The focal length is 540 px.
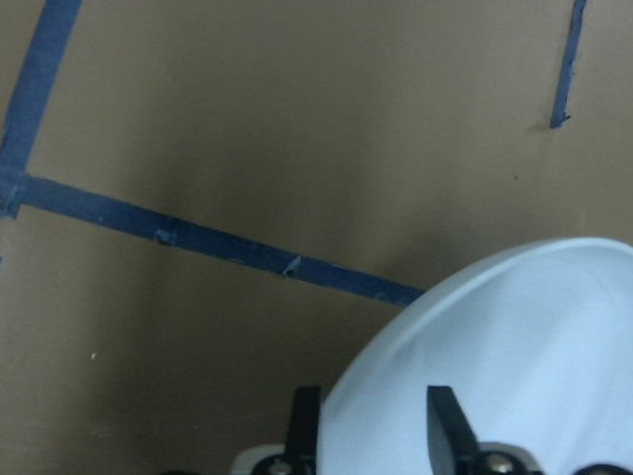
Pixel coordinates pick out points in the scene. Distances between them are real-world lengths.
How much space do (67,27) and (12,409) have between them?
0.12 m

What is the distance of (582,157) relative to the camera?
308 millimetres

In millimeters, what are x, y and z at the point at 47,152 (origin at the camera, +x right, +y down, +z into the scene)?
(-88, -28, 178)

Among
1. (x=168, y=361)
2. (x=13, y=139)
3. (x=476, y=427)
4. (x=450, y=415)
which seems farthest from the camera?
(x=476, y=427)

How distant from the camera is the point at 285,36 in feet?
0.71

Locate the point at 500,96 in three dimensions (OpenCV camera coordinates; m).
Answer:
(0.095, -0.073, 0.276)

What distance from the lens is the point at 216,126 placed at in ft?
0.67

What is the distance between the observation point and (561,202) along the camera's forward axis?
11.82 inches

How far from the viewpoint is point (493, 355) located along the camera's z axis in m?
0.23

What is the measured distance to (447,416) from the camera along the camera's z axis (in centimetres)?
13.8

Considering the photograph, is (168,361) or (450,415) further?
(168,361)

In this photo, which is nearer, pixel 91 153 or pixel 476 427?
pixel 91 153

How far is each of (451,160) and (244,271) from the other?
11.8 centimetres

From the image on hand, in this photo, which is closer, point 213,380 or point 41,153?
point 41,153

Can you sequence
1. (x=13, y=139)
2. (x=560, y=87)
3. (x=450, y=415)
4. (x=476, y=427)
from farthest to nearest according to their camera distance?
(x=560, y=87), (x=476, y=427), (x=13, y=139), (x=450, y=415)

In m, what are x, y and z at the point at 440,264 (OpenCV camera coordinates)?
(0.060, 0.013, 0.257)

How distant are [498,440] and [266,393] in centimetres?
12.0

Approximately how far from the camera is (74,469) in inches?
7.23

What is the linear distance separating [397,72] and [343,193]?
0.06 m

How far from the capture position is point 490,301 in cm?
21.7

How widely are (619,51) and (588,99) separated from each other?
0.05 m

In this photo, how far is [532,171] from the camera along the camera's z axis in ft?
0.94

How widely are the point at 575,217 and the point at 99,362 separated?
25.9 cm
